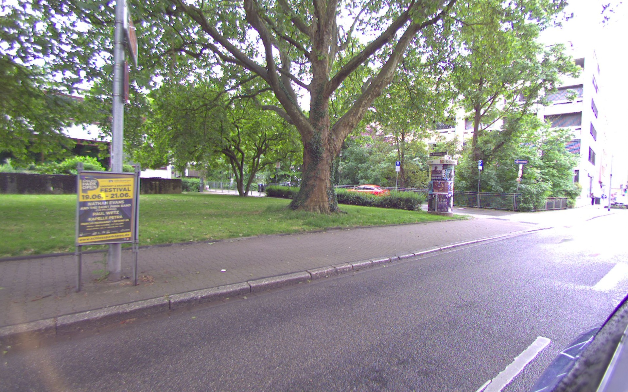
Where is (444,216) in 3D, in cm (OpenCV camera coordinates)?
(617, 107, 1490)

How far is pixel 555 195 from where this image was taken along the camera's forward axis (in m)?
28.0

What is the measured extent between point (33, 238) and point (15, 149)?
10079 mm

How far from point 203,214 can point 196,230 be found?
11.7 feet

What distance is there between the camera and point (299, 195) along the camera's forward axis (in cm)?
1241

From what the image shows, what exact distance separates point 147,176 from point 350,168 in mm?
21180

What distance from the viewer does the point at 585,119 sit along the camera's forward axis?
3706 centimetres

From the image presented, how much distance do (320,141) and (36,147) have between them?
39.1 ft

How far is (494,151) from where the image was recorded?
24961mm

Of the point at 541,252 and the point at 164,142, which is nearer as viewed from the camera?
the point at 541,252

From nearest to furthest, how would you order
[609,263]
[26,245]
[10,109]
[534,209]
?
[26,245] → [609,263] → [10,109] → [534,209]

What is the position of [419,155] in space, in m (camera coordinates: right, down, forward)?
(12.74, -4.21, 37.87)

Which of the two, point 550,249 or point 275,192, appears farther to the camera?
point 275,192

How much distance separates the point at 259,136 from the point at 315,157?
19.6 metres

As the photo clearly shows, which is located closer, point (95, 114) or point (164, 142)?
point (95, 114)

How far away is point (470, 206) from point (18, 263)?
1012 inches

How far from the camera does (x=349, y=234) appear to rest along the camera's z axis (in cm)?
951

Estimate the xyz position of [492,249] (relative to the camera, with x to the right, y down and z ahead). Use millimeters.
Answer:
(4812, 1460, 8569)

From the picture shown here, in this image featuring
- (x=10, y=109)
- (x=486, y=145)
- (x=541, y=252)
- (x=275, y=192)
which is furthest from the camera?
(x=275, y=192)

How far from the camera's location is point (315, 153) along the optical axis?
12111 mm

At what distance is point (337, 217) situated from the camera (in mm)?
11406

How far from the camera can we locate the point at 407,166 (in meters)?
32.5

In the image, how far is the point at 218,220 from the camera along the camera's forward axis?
9977 millimetres
